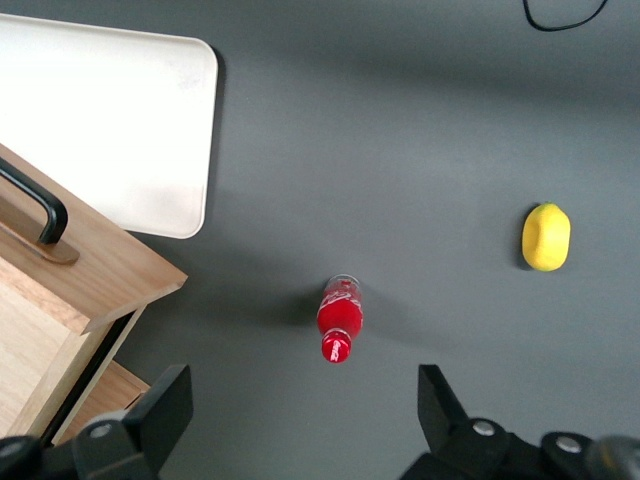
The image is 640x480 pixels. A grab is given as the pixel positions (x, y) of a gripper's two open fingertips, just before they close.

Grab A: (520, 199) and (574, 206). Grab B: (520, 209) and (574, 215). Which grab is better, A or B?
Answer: B

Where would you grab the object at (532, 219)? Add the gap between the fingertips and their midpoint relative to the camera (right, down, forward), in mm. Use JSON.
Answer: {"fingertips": [[512, 234], [572, 241]], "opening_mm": 76, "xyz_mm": [279, -3, 490]}

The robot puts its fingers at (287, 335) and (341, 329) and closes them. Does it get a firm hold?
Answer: No

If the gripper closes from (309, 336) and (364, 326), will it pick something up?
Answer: Yes

